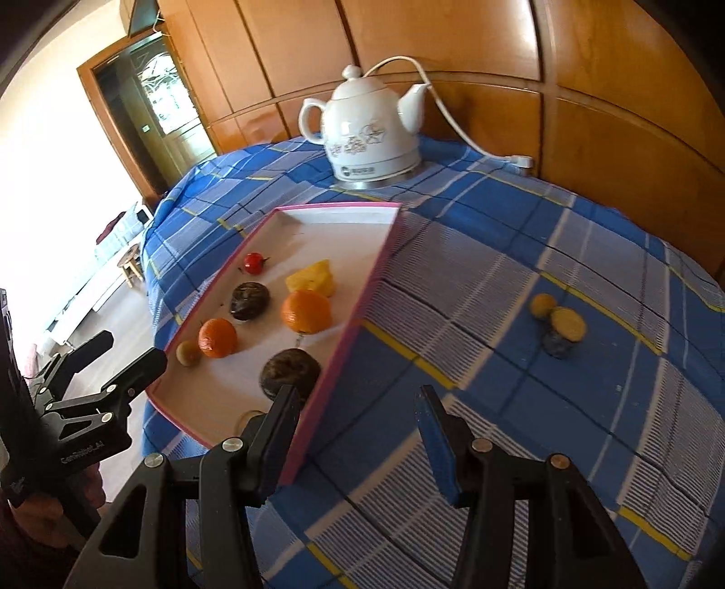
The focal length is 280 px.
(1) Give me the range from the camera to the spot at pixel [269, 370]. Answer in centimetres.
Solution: About 19.6 cm.
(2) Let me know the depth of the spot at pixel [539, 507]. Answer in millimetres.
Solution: About 53 mm.
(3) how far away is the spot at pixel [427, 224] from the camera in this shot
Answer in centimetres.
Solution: About 30.1 cm.
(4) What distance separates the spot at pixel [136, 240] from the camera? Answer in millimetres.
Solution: About 1539 mm.
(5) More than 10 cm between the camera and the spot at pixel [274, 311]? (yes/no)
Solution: Yes.
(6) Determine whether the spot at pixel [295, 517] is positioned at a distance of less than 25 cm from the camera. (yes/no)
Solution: Yes.
